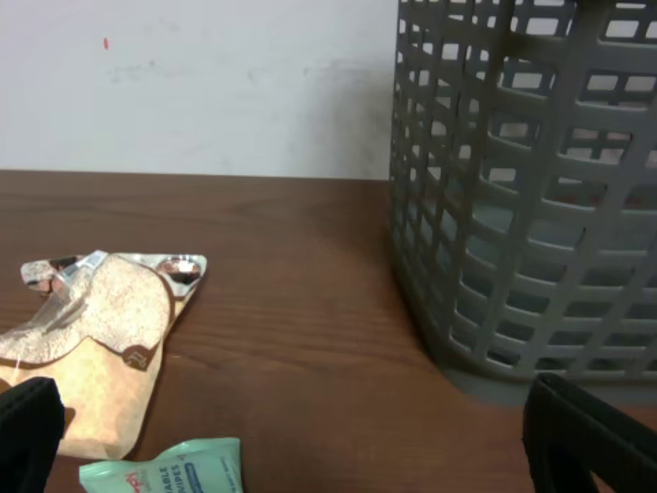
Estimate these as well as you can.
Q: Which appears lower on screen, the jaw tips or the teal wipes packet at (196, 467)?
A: the teal wipes packet at (196, 467)
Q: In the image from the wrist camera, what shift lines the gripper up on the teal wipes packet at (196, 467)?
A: 3.8 cm to the left; 12.8 cm down
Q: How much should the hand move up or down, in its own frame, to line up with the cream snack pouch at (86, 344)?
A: 12.4 cm down
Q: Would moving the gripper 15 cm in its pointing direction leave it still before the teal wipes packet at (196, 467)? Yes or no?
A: no
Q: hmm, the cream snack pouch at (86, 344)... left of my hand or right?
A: left
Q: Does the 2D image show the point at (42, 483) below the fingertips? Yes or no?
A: yes
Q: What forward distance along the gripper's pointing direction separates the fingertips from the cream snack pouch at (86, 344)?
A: 17.7 cm
